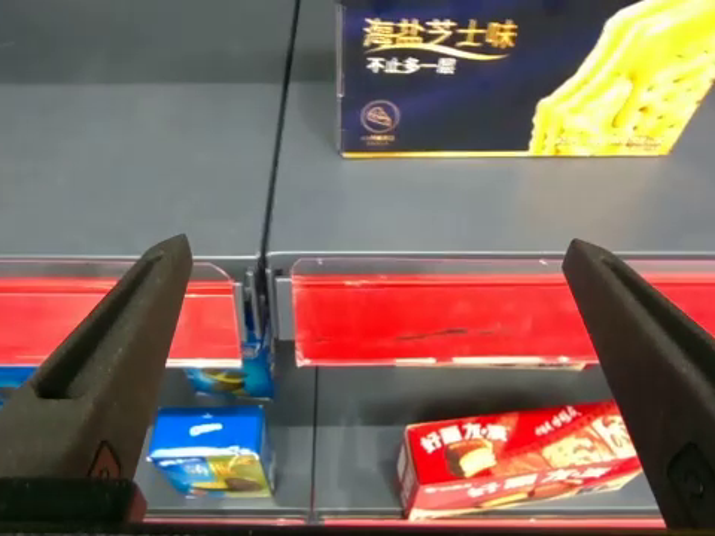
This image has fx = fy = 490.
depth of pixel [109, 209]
Somewhere near 219 mm.

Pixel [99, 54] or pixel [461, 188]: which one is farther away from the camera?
Pixel [99, 54] is farther.

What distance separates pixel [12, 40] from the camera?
Looks like 291 mm.

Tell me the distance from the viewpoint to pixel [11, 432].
Pixel [11, 432] sits about 68 mm away.

